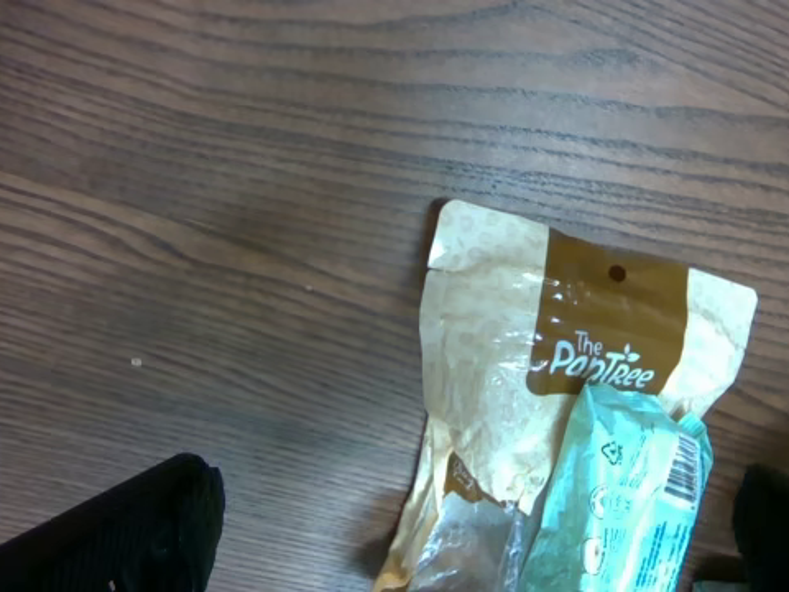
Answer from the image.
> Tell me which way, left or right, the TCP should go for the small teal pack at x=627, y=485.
right
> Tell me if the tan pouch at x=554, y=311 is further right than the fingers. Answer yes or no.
Yes
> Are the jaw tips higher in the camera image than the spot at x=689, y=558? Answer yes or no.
Yes
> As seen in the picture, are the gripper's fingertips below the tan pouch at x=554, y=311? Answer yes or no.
Yes
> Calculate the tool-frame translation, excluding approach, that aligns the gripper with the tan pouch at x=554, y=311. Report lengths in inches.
1.2 to the right and 0.8 down
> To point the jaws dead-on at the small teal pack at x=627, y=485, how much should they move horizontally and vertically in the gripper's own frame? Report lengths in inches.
2.3 to the right and 3.1 down
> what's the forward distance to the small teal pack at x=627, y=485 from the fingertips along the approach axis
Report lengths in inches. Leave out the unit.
3.1
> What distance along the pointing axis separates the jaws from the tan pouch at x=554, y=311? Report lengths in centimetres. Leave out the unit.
10.7
